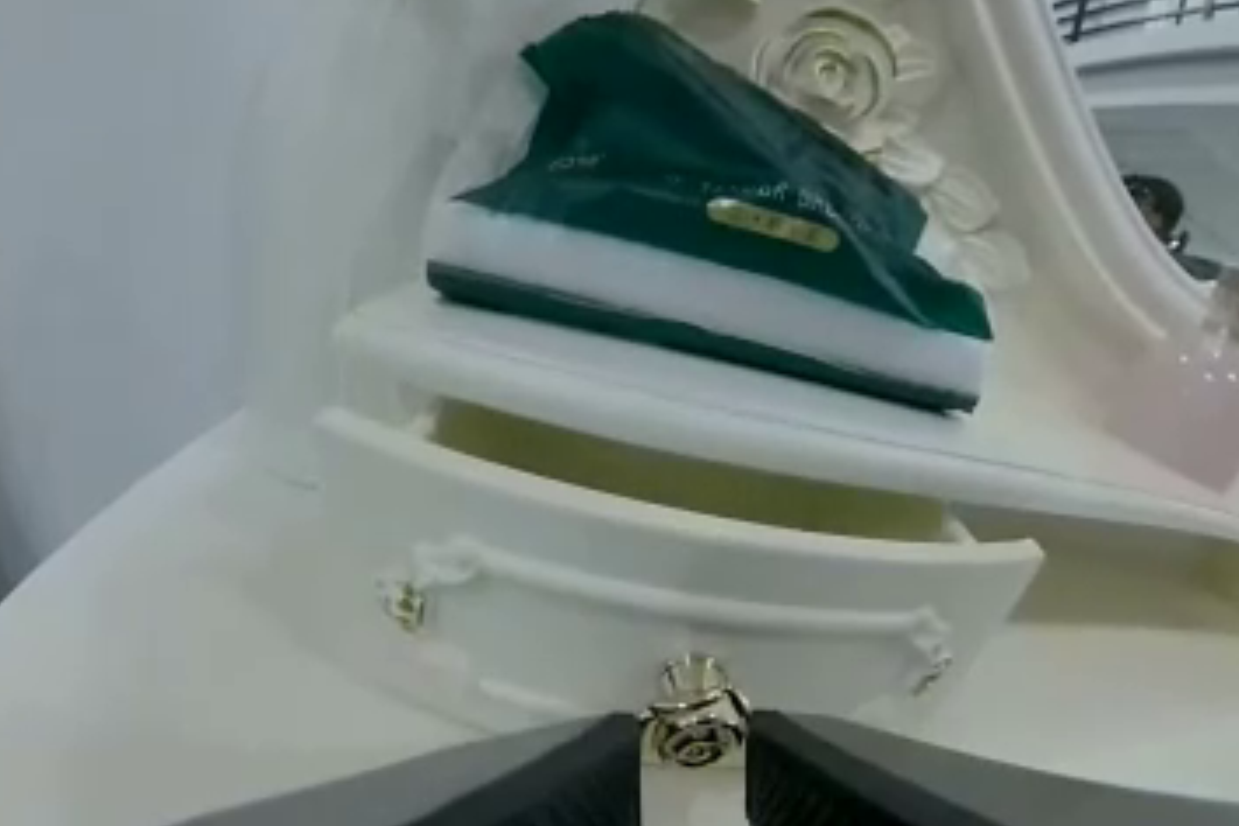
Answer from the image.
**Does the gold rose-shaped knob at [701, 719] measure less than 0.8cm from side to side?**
no

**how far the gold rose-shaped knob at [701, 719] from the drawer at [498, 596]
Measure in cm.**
5.0

